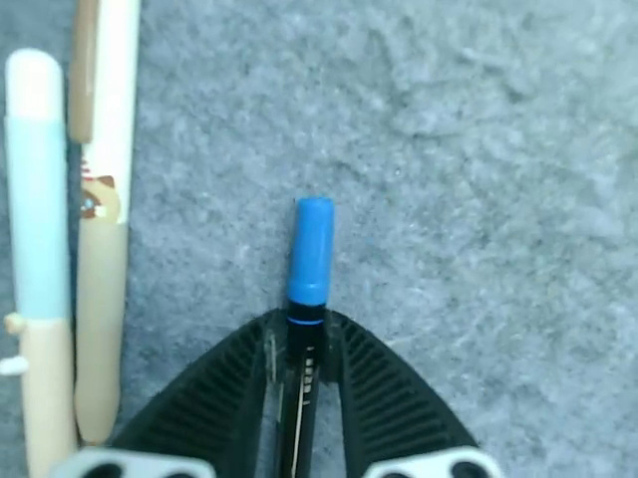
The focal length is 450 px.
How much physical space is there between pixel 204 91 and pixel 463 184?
0.066 metres

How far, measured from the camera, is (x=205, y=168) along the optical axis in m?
0.112

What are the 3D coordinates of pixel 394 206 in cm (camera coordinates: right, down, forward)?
(1.6, -0.8, 11.2)

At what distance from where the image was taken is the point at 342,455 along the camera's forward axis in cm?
12.9

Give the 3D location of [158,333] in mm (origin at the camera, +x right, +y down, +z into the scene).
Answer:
(-47, 26, 123)

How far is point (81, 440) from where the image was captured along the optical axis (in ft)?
0.419

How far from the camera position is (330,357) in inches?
4.22

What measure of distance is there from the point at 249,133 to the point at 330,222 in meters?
0.029

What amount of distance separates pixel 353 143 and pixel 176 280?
5.8 cm

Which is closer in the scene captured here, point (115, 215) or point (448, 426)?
point (448, 426)

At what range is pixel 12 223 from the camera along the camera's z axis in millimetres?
108

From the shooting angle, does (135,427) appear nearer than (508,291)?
Yes

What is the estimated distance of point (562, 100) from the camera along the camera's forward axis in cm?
10.5

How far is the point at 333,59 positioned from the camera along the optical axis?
105 mm

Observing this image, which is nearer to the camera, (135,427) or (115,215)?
(135,427)

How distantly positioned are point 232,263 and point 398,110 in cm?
5.7

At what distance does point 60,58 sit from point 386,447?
11.3cm

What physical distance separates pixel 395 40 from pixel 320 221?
4.5cm

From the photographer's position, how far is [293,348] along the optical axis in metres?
0.112

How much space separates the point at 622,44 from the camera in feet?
0.336

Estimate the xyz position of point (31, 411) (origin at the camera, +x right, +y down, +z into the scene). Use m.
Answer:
(-0.079, 0.046, 0.119)
